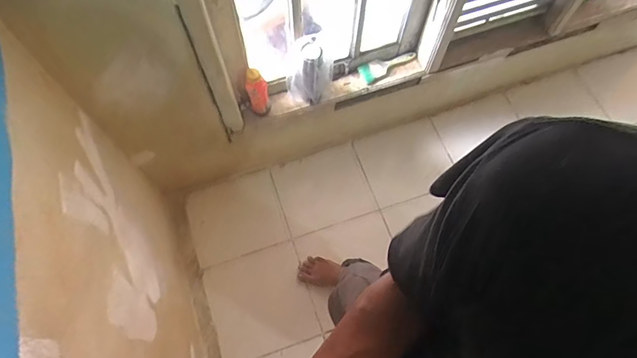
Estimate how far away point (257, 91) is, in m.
1.17
